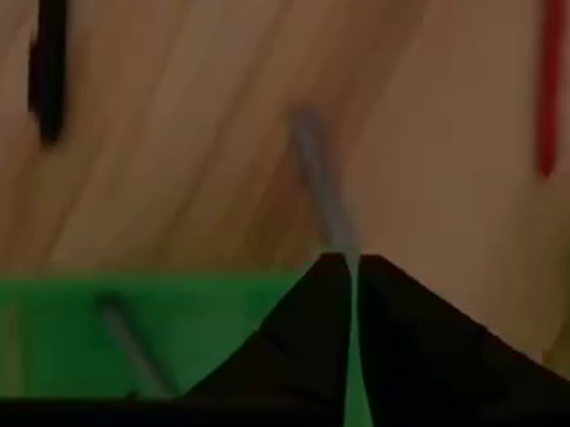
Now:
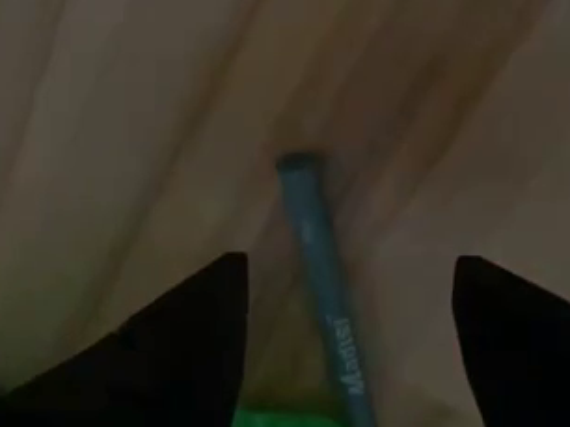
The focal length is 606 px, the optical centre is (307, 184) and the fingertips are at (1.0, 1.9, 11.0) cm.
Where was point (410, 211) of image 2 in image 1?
[363, 138]
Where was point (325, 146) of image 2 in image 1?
[313, 105]
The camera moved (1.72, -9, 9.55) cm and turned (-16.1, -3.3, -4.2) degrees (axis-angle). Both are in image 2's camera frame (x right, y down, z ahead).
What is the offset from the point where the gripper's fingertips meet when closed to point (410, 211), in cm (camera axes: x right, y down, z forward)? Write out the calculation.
In image 1: (363, 138)
Lens distortion: small
With the camera's turn undone = (363, 138) rotated by (16.1, 3.3, 4.2) degrees = (413, -37)
Shift in y = -37 − 211 = -248 px
Pixels from centre = -37 − 184 = -221 px
Depth = (focal length × move down − pixels from centre × move ahead) ÷ shift = (606 × (-9) − (-221) × 9.55) ÷ (-248) = (-5454 − (-2110.55)) ÷ (-248) = -3343.45 ÷ (-248) = 13.5 cm
Right of the camera = (x − centre x) × depth ÷ focal length = (410 − 307) × 13.5 ÷ 606 = 2.3 cm
Down from the camera = (y − centre y) × depth ÷ focal length = (211 − 184) × 13.5 ÷ 606 = 0.6 cm
Offset = (right, down, depth) − fingertips = (2.3, 0.6, 13.5) − (1.0, 1.9, 11.0) = (1.3, -1.3, 2.5) cm
Would closing now pinch that exact spot? no
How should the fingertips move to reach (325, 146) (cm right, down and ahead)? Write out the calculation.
In image 1: (313, 105)
Lens distortion: small
With the camera's turn undone = (313, 105) rotated by (16.1, 3.3, 4.2) degrees = (363, -78)
Shift in y = -78 − 146 = -224 px
Pixels from centre = -78 − 184 = -262 px
Depth = (focal length × move down − pixels from centre × move ahead) ÷ shift = (606 × (-9) − (-262) × 9.55) ÷ (-224) = (-5454 − (-2502.1)) ÷ (-224) = -2951.9 ÷ (-224) = 13.2 cm
Right of the camera = (x − centre x) × depth ÷ focal length = (325 − 307) × 13.2 ÷ 606 = 0.4 cm
Down from the camera = (y − centre y) × depth ÷ focal length = (146 − 184) × 13.2 ÷ 606 = -0.8 cm
Offset = (right, down, depth) − fingertips = (0.4, -0.8, 13.2) − (1.0, 1.9, 11.0) = (-0.6, -2.7, 2.2) cm
Would closing now pinch that exact spot? no
